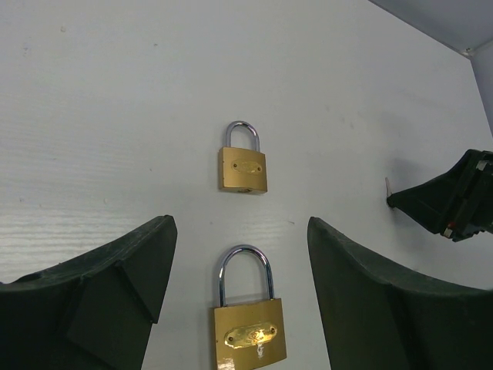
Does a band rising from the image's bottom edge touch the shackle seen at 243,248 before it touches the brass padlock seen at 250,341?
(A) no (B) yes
(A)
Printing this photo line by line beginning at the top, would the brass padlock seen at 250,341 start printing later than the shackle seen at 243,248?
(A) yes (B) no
(A)
